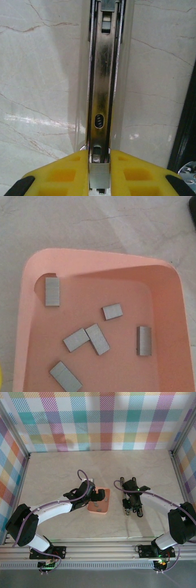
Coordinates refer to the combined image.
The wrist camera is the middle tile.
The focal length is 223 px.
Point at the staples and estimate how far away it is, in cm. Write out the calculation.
Position in the image: (96, 338)
Opposite edges: (90, 326), (104, 352)
Span in the image = sqrt((104 - 90)^2 + (352 - 326)^2) = 30 px
Physical span: about 2.6 cm
Depth = focal length * physical span / span in the image = 223 * 2.6 / 30 = 19.3 cm
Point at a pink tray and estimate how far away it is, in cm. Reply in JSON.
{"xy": [102, 265], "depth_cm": 19.4}
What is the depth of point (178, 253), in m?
0.259
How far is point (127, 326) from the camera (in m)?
0.212
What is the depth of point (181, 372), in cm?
18.3
